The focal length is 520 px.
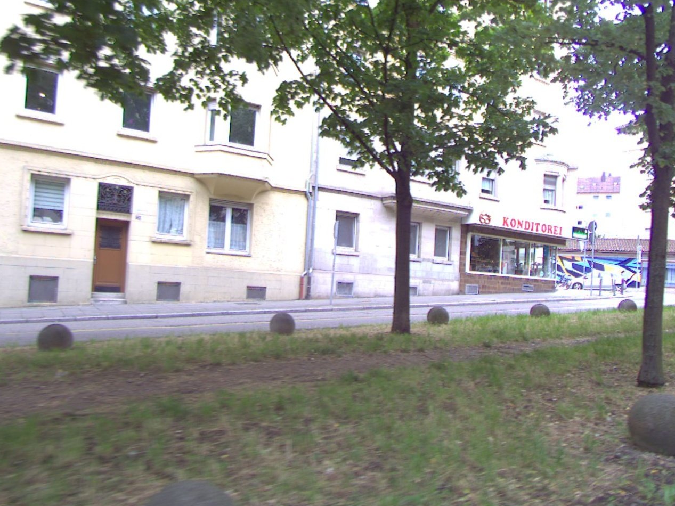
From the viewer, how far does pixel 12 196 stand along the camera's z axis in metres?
15.2

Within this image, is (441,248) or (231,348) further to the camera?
(441,248)

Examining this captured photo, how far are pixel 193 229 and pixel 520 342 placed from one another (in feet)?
40.6

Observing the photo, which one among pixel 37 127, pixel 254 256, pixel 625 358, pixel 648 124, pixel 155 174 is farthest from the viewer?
pixel 254 256

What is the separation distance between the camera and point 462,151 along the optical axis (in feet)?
28.5

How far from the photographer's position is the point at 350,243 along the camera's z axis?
72.3 feet

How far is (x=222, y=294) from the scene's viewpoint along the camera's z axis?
18.6 m

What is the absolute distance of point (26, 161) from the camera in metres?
15.4

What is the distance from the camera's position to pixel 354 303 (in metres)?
18.8

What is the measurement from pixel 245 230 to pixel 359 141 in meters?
10.7

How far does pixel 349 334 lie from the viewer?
8.71m

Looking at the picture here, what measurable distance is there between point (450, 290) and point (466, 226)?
10.2 feet

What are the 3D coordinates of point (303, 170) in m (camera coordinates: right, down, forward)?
(-1.35, -3.10, 20.53)

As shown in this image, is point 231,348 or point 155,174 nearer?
point 231,348

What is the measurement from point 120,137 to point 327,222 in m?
8.30

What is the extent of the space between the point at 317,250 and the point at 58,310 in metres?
9.86

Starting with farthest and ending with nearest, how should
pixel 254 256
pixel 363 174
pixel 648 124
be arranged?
pixel 363 174
pixel 254 256
pixel 648 124

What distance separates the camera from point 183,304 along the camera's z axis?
1637 centimetres

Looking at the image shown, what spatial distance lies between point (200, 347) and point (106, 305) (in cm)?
912

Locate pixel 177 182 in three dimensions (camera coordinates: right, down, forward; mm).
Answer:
(-5509, -2301, 17821)

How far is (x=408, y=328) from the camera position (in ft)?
33.0

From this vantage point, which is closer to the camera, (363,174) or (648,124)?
(648,124)

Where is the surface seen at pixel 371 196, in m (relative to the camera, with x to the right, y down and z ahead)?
(1.43, -2.29, 22.39)
